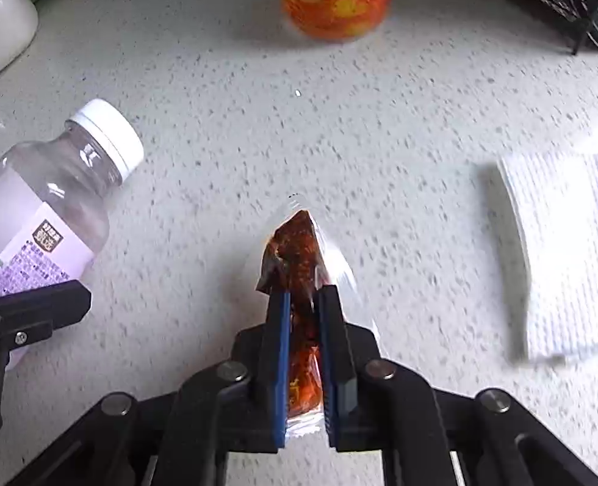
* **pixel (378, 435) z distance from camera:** 6.8 centimetres
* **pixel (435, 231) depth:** 17.6 centimetres
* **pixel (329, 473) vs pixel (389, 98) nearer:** pixel (329, 473)
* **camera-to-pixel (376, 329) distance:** 16.5 centimetres
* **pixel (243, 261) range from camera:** 18.1 centimetres
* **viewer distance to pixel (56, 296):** 14.1 centimetres
